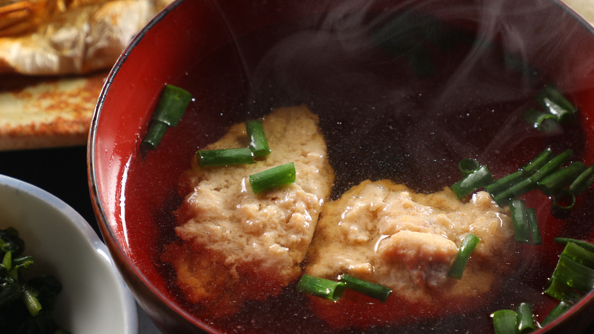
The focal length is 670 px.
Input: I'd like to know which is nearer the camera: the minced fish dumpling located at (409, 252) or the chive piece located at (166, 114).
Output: The minced fish dumpling.
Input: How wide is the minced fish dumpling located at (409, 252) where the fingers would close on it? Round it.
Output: 3 centimetres.
